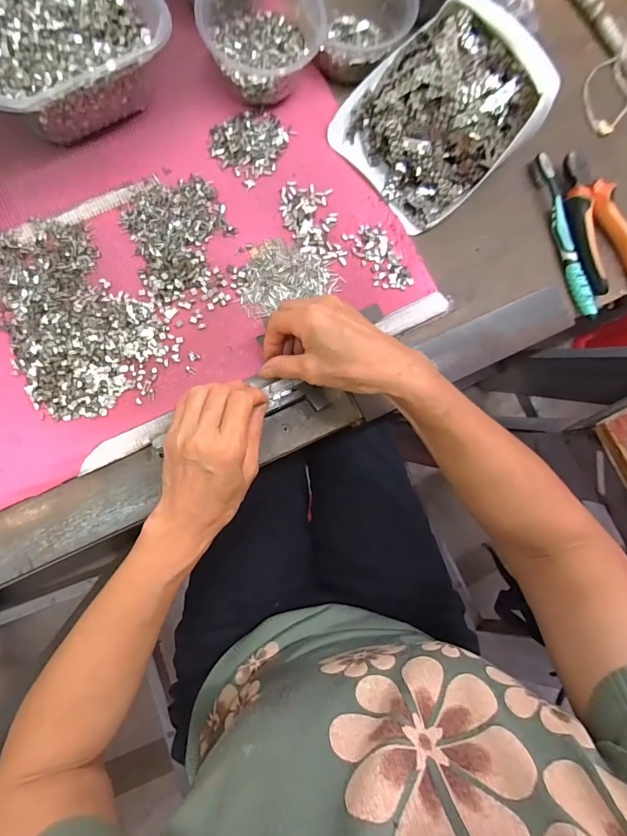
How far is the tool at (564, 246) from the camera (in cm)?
43.7
